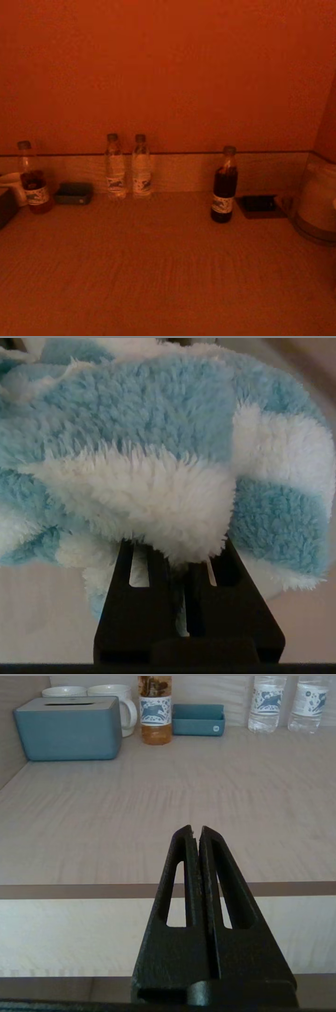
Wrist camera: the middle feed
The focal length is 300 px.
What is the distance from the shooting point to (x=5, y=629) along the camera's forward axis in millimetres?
253

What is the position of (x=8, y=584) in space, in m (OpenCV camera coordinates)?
(-0.151, 0.074, 0.271)

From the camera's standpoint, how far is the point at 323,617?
321mm

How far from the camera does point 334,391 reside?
0.197m

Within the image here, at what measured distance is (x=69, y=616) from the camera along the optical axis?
0.863ft

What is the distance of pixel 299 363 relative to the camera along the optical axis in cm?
20.8

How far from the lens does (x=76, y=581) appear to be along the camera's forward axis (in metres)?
0.278

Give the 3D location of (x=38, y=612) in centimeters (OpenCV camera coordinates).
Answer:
(-11.7, 9.7, 26.2)

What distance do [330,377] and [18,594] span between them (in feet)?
0.988

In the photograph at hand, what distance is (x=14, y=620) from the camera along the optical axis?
25.7 cm

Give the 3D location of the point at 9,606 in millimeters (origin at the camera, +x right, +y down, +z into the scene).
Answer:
(-144, 92, 262)

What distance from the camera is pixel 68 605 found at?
26.7 centimetres

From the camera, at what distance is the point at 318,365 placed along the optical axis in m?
0.203
